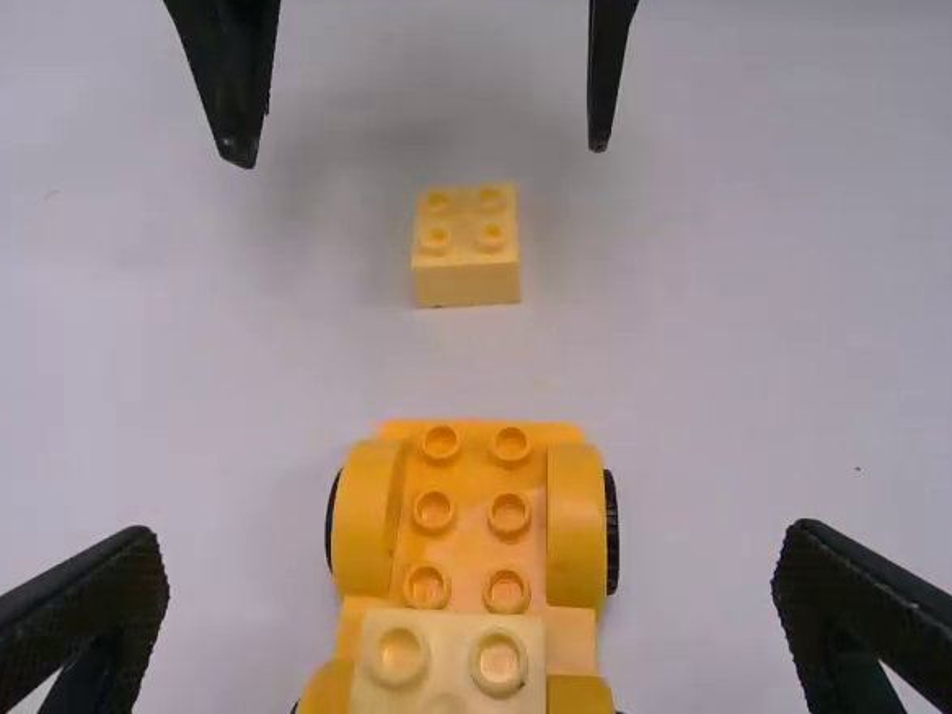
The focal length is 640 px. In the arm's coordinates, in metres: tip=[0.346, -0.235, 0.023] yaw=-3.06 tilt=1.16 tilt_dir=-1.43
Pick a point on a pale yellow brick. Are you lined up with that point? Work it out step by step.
Pale yellow brick: pixel (447, 669)
Going straight down, the gripper lands at: (490, 603)
Error right in the image ≈ -0.008 m
Error up in the image ≈ -0.010 m
Image right, in the arm's axes = (cos(yaw), sin(yaw)) = (cos(-3.06), sin(-3.06)) = (-0.997, -0.082)
Image up, in the arm's axes = (-sin(yaw), cos(yaw)) = (0.082, -0.997)
Move = error right × image right + error up × image up = -0.008 × (-0.997, -0.082) + (-0.010) × (0.082, -0.997) = (0.007, 0.011) m
Goal = tip + move = (0.346, -0.235) + (0.007, 0.011) = (0.353, -0.224) m
Distance to move = √(0.007² + 0.011²) = 0.013 m
Lined up (within 0.02 m)? 0.013 < 0.02, so yes
